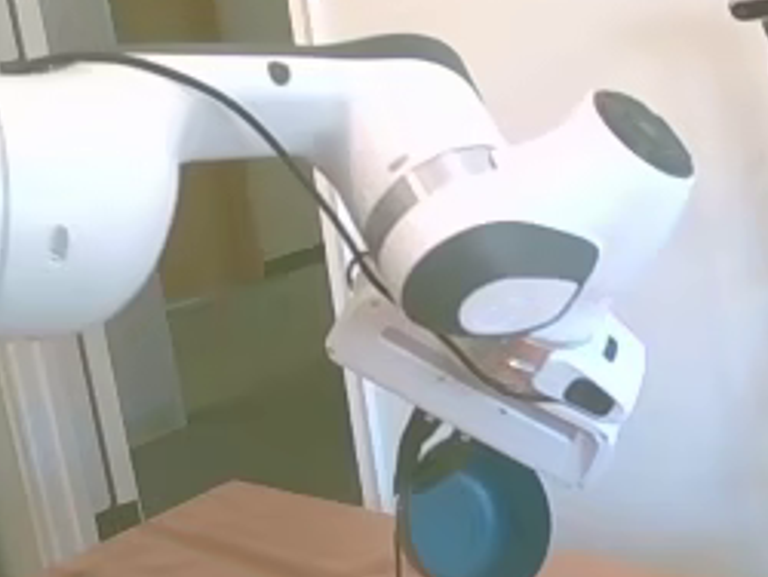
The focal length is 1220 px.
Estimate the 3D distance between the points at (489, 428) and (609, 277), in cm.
16.3
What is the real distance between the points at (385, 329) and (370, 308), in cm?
2.0
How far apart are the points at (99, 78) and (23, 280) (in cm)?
10.4
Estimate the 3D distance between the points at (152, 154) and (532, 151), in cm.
21.1
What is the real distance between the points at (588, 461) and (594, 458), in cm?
0.7
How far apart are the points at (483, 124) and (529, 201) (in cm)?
6.0
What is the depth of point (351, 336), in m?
0.78
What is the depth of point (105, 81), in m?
0.51
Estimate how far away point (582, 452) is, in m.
0.78
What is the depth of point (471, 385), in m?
0.77
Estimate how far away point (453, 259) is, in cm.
59.5
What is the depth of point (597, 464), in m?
0.78
